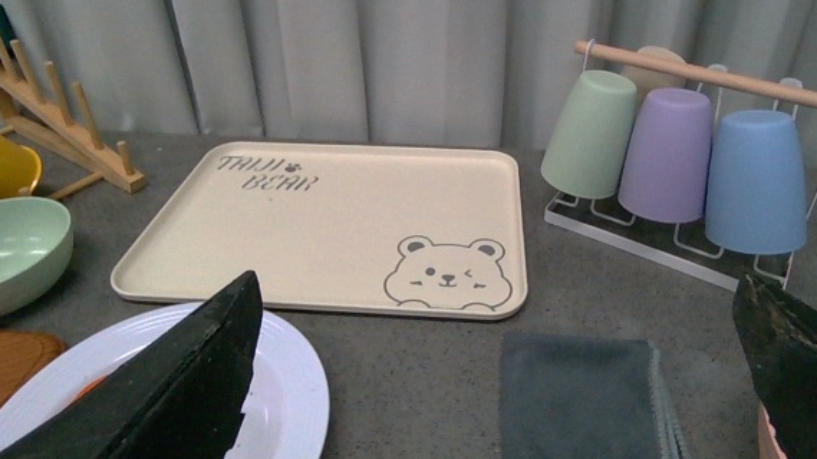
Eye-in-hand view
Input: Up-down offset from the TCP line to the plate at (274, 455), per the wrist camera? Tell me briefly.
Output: 27.1 cm down in the tool frame.
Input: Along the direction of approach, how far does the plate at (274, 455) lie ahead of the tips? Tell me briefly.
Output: About 13.9 cm, forward only.
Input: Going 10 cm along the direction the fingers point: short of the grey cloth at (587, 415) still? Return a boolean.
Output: true
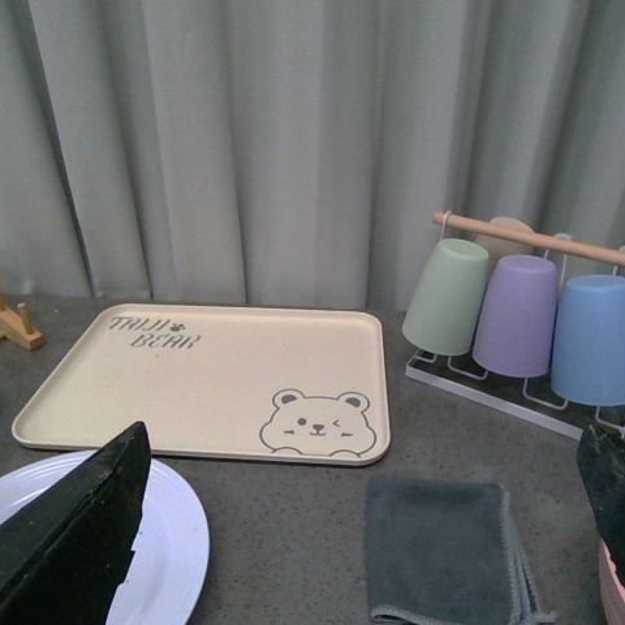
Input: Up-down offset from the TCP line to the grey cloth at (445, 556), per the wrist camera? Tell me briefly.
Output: 28.5 cm down in the tool frame.
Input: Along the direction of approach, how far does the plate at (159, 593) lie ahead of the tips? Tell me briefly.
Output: About 13.7 cm, forward only.
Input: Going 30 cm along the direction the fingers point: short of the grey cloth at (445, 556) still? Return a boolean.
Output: false
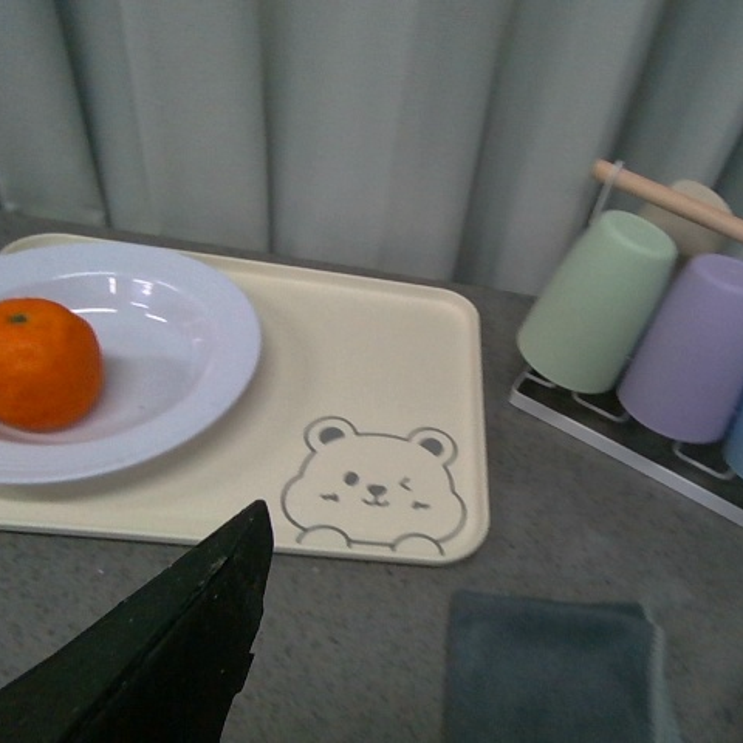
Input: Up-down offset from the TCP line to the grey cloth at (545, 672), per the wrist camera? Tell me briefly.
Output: 22.7 cm down in the tool frame.
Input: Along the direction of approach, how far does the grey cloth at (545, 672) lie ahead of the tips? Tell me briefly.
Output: About 12.8 cm, forward only.
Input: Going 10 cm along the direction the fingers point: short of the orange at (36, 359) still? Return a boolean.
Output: true
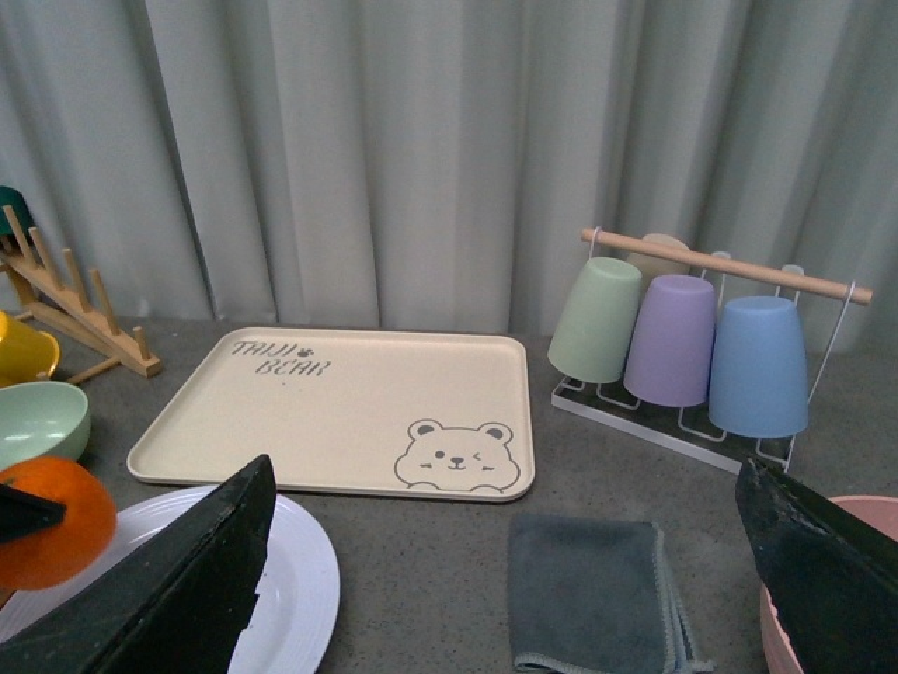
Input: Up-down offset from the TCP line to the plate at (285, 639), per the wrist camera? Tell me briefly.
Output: 27.7 cm down in the tool frame.
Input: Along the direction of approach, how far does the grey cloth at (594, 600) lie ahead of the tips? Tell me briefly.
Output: About 17.6 cm, forward only.
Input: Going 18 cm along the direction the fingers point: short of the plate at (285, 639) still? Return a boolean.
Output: false
